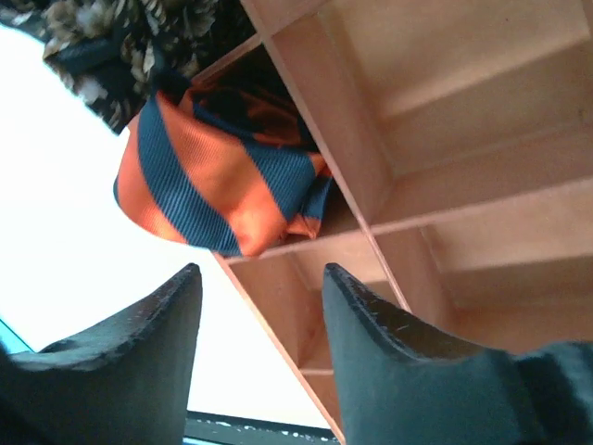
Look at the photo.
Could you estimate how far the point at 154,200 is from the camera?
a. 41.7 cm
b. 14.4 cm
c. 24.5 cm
b. 14.4 cm
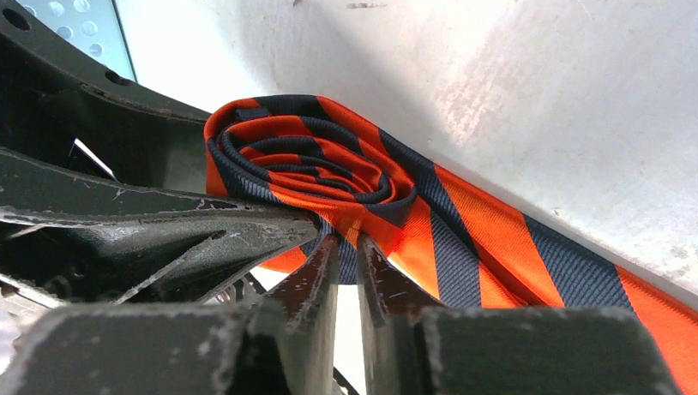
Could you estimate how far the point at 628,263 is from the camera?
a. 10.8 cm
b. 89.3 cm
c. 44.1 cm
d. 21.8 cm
a. 10.8 cm
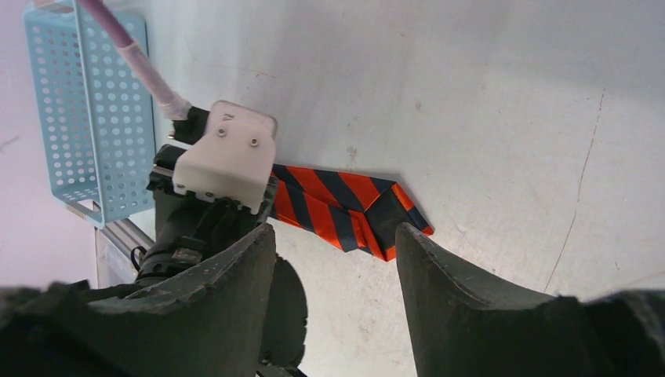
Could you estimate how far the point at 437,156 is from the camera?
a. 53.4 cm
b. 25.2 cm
b. 25.2 cm
